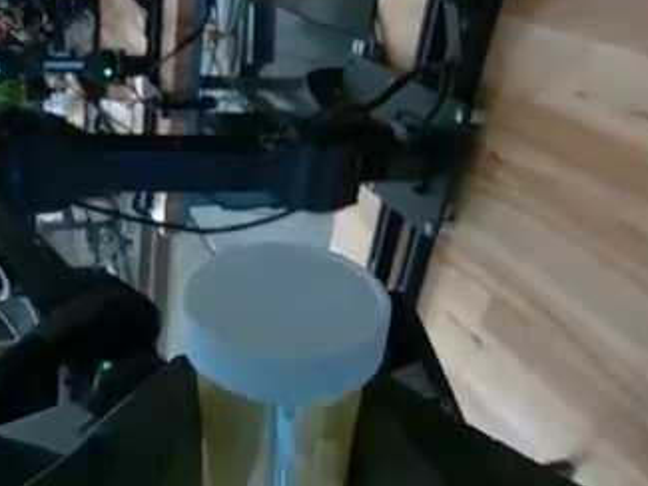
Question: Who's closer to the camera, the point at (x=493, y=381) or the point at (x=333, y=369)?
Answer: point at (x=333, y=369)

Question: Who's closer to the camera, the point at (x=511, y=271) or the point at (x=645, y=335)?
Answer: point at (x=645, y=335)

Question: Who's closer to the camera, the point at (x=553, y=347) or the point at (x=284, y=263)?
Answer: point at (x=284, y=263)

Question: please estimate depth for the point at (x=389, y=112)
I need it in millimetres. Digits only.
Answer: 649

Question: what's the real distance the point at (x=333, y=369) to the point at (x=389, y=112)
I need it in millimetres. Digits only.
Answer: 586

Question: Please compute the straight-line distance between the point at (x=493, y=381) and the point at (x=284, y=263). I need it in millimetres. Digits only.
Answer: 535

